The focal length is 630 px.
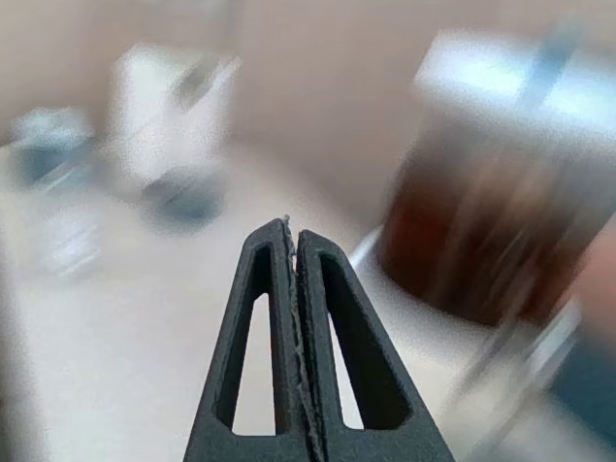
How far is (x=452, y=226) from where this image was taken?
536 millimetres

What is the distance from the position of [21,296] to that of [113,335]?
0.484ft

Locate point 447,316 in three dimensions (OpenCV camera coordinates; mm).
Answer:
(119, 75, 561)

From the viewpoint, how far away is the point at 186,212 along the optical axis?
1.144m

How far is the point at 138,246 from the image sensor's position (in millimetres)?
1025

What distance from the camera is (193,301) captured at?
0.917 metres

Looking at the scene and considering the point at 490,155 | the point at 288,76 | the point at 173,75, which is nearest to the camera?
the point at 490,155

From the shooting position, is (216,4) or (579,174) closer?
(579,174)

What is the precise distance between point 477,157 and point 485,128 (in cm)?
2.3

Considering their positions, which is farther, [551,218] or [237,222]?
[237,222]

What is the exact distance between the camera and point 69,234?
2.911 ft

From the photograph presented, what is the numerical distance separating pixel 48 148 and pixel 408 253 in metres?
0.779

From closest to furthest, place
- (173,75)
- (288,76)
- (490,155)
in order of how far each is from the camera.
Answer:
(490,155), (173,75), (288,76)

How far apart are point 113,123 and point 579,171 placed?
3.308ft

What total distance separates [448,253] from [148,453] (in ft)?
1.212

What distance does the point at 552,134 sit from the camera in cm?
50.1

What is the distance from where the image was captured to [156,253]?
101.9cm

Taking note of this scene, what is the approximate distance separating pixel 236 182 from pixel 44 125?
1.356ft

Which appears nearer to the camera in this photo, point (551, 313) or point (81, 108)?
point (551, 313)

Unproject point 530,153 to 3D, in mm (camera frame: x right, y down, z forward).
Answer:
(165, -57, 505)

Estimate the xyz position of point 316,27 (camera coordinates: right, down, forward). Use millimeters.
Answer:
(14, -455, 1460)

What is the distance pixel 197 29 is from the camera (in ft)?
3.660

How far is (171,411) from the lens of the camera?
0.709m
